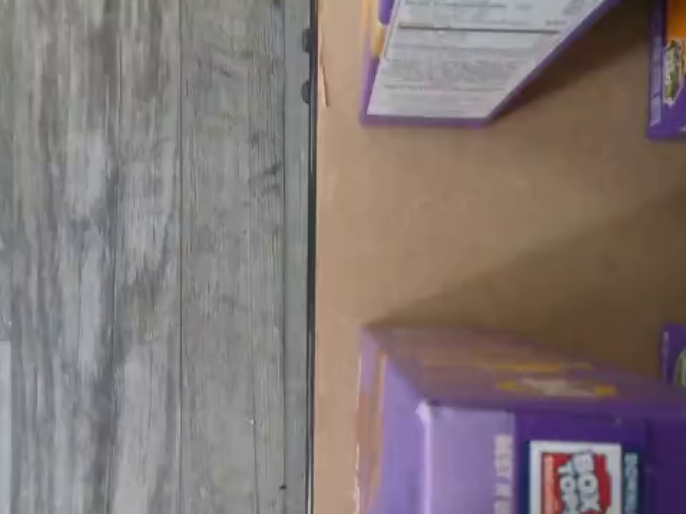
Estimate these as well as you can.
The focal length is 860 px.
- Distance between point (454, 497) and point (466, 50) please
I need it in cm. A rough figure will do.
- approx. 13 centimetres
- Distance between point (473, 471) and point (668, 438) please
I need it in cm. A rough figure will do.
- approx. 3 centimetres
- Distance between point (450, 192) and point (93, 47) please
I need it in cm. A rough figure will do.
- approx. 18 centimetres
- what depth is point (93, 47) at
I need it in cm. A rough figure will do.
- approx. 39 centimetres
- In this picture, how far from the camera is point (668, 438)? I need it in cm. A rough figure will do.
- approx. 12 centimetres
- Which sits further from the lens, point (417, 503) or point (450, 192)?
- point (450, 192)
